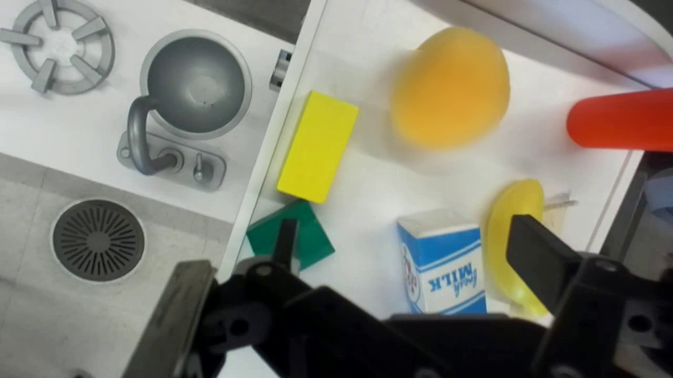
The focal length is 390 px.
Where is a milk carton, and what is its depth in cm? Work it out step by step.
Pixel: (444, 262)
Opposite edges: (404, 266), (481, 260)
Size in pixels = √((481 - 404)² + (266 - 260)²) = 77 px
Actual size ≈ 4.6 cm
Distance = focal length × actual size / size in pixels = 390 × 4.6 / 77 = 23.3 cm
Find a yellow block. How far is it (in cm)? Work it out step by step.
Pixel: (318, 147)
Opposite edges: (299, 197), (335, 99)
Size in pixels = √((335 - 299)² + (197 - 99)²) = 104 px
Actual size ≈ 5.7 cm
Distance = focal length × actual size / size in pixels = 390 × 5.7 / 104 = 21.4 cm
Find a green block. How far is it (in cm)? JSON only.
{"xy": [313, 239], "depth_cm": 22.3}
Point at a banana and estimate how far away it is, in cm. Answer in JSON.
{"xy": [498, 234], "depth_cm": 26.4}
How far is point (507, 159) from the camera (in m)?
0.272
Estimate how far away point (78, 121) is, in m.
0.554
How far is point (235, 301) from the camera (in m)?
0.111
